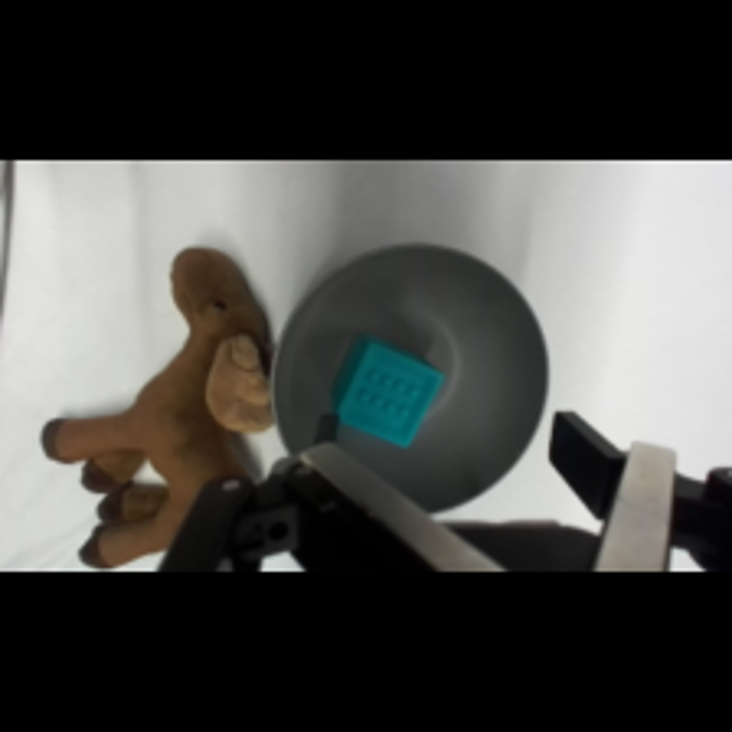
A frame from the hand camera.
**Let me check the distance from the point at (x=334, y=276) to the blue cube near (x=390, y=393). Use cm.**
8.0 cm

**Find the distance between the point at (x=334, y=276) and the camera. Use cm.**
22.7 cm

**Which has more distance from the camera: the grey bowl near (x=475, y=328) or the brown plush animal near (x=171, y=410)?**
the grey bowl

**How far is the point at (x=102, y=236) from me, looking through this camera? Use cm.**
26.6 cm

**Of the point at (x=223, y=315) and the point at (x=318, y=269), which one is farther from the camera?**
the point at (x=318, y=269)

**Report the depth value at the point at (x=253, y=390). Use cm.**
24.2 cm

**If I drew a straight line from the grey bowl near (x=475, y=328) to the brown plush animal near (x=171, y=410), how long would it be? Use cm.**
20.8 cm

